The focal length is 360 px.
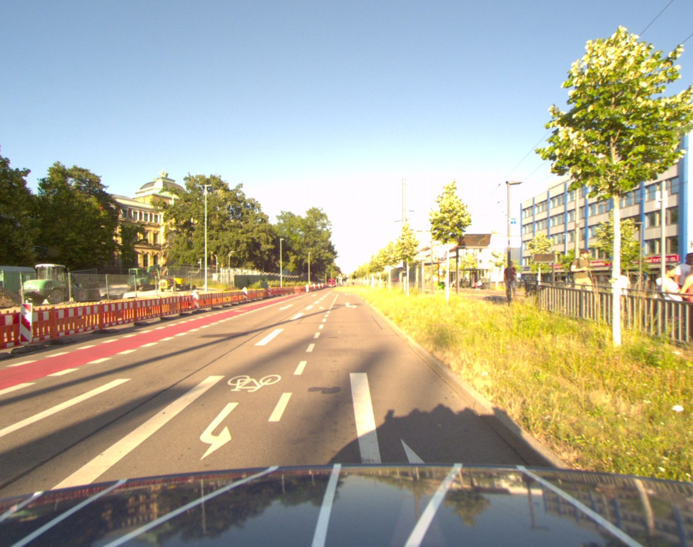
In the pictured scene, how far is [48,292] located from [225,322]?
15.3 m

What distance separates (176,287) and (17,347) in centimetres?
2895

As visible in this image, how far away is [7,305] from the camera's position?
60.3 ft

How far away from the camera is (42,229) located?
3937 cm

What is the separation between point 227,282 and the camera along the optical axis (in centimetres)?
4785

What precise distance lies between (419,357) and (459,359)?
81 centimetres

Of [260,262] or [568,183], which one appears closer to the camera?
[568,183]

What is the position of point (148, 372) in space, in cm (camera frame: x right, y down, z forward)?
(-393, 197, 689)

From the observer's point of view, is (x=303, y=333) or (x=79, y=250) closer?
(x=303, y=333)

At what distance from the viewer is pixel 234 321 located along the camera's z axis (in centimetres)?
1596

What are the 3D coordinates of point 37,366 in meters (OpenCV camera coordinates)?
(-7.03, 2.13, 7.87)

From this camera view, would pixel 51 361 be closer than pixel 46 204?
Yes

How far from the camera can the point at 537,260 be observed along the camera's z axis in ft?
102

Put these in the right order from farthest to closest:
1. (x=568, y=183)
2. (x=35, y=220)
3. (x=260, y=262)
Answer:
(x=260, y=262), (x=35, y=220), (x=568, y=183)

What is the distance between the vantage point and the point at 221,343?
1010 centimetres

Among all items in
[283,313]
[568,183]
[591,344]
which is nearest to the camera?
[568,183]

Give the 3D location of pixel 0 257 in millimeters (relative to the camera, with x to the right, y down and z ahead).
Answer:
(-36044, -1618, 36305)

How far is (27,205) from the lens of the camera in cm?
3898

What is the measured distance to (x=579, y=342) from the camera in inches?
289

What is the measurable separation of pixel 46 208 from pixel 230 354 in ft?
154

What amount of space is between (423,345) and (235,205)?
69.3 metres

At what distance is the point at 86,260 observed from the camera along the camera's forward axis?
42308 millimetres

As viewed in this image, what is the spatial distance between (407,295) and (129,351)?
19520mm
